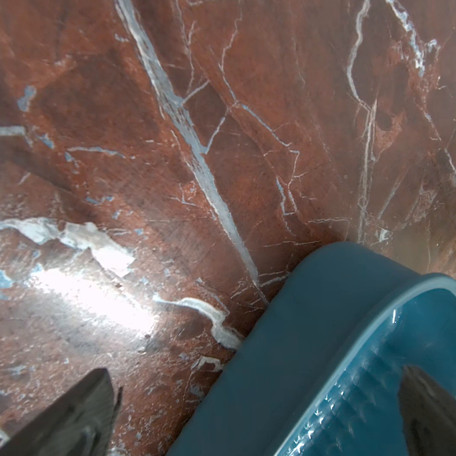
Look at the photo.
(1) How far does the hand have to reach forward to get level with the shallow teal plastic storage box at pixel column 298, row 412?
Solution: 1.6 centimeters
(2) How far left or right should I steer the arm to line up with the shallow teal plastic storage box?
Solution: right by 1.9 centimeters
(3) How far above or below the gripper's pointing line is the shallow teal plastic storage box in the wrist camera image?
Solution: down by 4.1 centimeters
